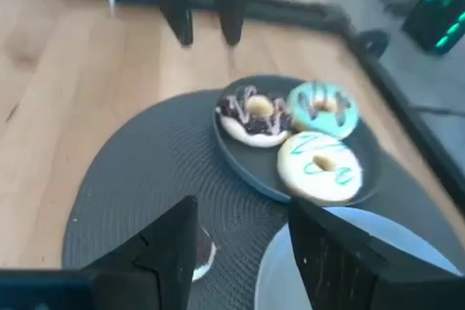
Query: How far in the gripper's pointing direction does the chocolate donut at [205, 254] lie beyond the fingertips?
[1] 9.9 cm [2] 4.8 cm
Result: [1] 9.9 cm
Query: What's the planar correction from the current tool axis to the chocolate donut at [205, 254]?
[1] left 1.5 cm, up 9.1 cm [2] left 1.5 cm, down 9.1 cm
Result: [2] left 1.5 cm, down 9.1 cm
